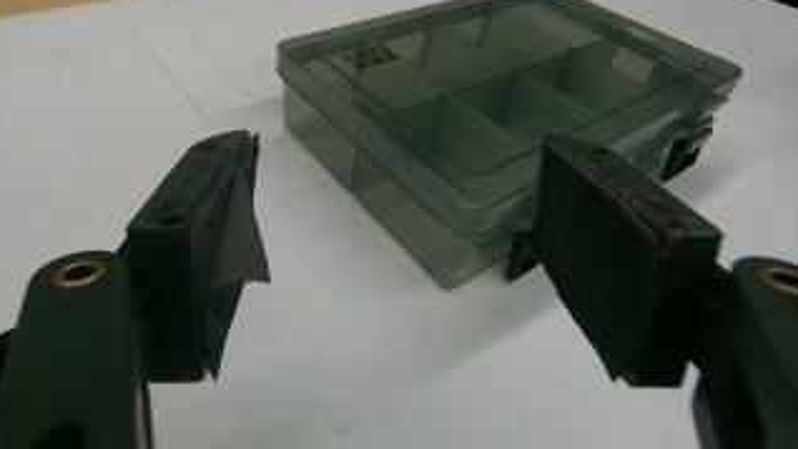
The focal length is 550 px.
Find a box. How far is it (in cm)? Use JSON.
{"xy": [432, 91], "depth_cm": 24.6}
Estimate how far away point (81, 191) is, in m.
0.236
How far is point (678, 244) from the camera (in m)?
0.067
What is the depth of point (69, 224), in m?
0.221
